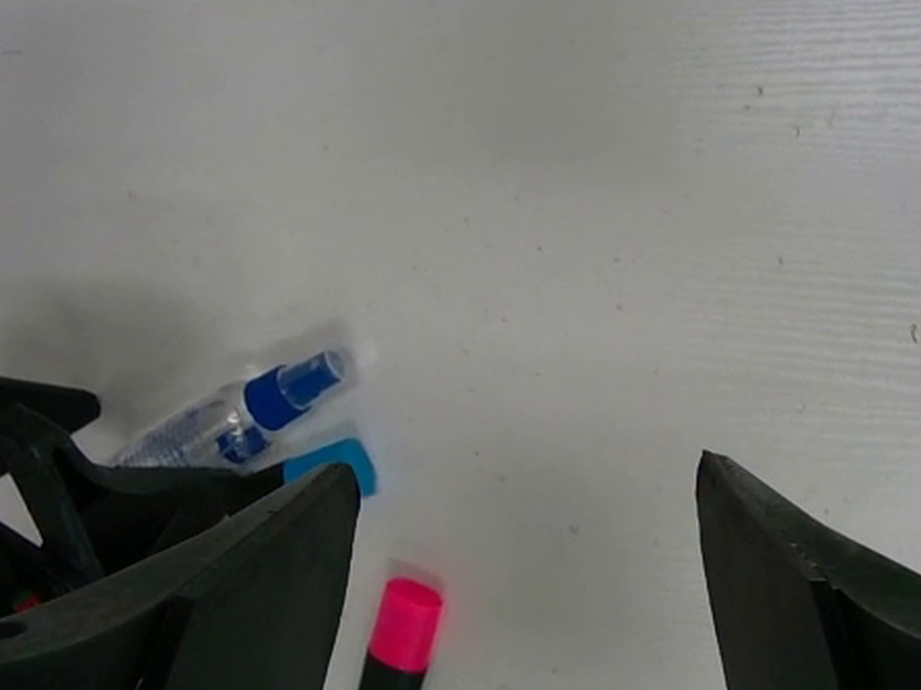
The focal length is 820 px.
### L/R offset to the pink-capped highlighter from the tips?
Left: 58 mm.

### What is the forward (approach-axis) distance from the jaw tips to the pink-capped highlighter?
Roughly 49 mm.

